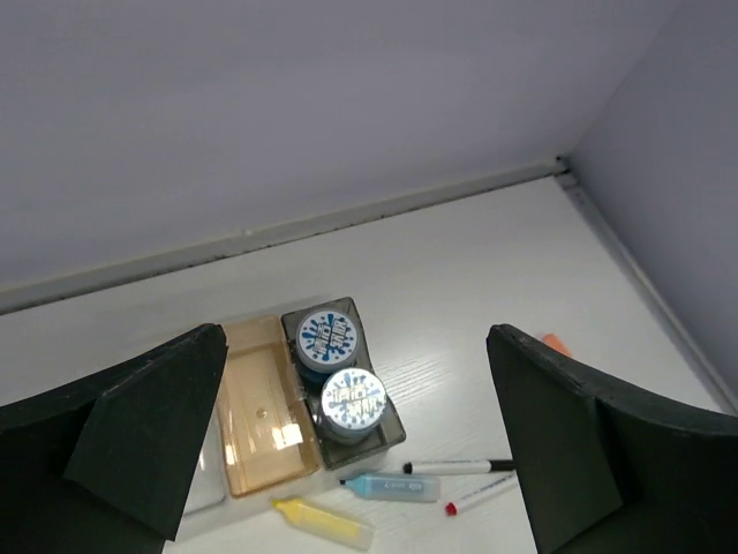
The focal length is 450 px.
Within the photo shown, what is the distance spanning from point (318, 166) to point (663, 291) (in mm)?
532

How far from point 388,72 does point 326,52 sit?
7.4 cm

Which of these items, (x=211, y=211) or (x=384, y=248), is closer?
(x=211, y=211)

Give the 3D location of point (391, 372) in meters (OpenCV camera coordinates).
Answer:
(0.022, 0.102, 0.523)

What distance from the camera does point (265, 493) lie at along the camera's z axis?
0.44 metres

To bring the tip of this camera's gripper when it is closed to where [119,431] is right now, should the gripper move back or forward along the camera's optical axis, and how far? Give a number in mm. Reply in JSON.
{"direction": "back", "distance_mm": 59}

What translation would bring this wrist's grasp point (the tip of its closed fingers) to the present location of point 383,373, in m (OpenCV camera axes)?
(0.019, 0.087, 0.371)

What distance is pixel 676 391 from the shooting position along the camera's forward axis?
0.57 metres

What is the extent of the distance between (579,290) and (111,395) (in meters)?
0.63

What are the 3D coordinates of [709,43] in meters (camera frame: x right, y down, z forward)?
(0.397, -0.282, 0.526)

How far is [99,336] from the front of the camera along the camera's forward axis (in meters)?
0.49

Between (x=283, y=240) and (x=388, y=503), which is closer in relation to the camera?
(x=388, y=503)

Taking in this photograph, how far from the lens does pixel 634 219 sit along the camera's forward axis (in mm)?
681

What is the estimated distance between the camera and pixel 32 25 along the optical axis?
0.31m

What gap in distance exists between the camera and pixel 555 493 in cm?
9.8

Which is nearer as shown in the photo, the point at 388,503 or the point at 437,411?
the point at 388,503

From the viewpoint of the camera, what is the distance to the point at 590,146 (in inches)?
28.47

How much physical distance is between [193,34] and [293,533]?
45.1 cm

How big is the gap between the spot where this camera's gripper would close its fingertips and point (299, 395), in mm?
326

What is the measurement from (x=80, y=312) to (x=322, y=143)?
0.33m

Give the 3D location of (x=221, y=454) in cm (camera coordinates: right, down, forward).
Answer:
(-15.1, 17.2, 45.2)

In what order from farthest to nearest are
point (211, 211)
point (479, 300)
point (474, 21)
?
point (479, 300)
point (211, 211)
point (474, 21)

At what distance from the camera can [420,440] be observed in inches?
19.30

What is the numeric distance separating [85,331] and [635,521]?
0.55 m

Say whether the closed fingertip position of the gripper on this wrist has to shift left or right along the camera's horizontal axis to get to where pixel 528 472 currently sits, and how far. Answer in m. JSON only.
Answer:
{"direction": "right", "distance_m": 0.046}

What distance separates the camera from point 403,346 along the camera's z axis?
0.54 meters

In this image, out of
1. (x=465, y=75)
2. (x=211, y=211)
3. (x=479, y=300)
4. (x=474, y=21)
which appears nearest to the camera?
(x=474, y=21)
